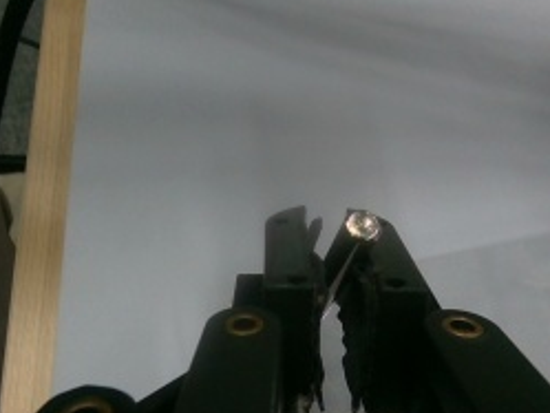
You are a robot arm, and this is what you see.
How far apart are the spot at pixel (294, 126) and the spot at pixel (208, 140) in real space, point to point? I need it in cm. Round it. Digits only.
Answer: 4
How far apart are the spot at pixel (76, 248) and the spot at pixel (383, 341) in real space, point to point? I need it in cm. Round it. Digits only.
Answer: 12
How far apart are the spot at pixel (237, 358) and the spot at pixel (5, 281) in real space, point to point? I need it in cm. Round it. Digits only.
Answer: 19
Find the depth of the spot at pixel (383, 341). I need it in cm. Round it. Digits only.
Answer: 8
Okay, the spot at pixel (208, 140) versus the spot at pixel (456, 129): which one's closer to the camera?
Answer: spot at pixel (208, 140)
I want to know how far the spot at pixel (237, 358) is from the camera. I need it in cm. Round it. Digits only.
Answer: 6
